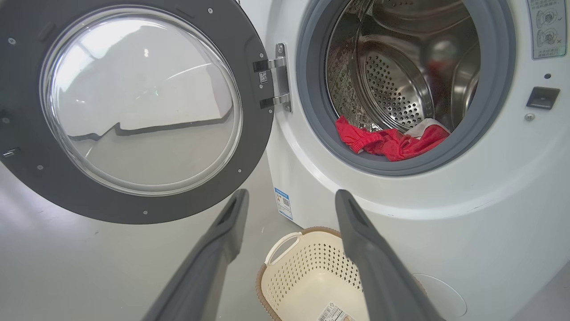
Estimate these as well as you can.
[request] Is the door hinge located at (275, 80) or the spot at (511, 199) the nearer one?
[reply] the spot at (511, 199)
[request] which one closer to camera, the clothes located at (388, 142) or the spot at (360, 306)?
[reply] the clothes located at (388, 142)
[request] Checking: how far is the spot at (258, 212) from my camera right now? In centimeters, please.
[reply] around 84.5 centimetres
